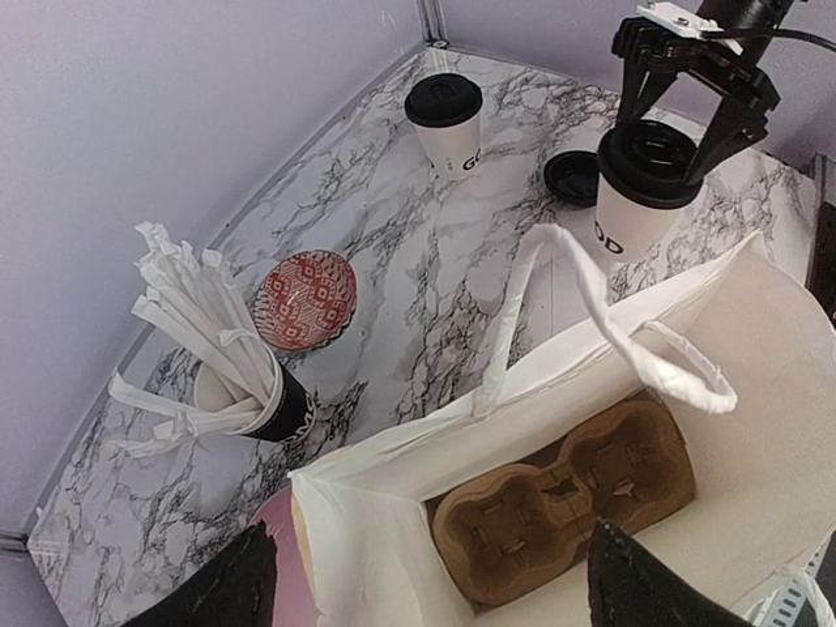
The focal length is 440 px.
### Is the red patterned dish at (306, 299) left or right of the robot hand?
Horizontally, the red patterned dish at (306, 299) is offset from the gripper to the left.

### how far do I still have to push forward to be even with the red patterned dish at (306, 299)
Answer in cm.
Projected onto the approach axis, the distance from the fingertips to the red patterned dish at (306, 299) comes to 39.4 cm.

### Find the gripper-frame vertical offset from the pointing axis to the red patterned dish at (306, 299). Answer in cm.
The up/down move of the end effector in its own frame that lines it up with the red patterned dish at (306, 299) is 9.4 cm down.

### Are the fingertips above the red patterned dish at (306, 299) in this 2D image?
No.

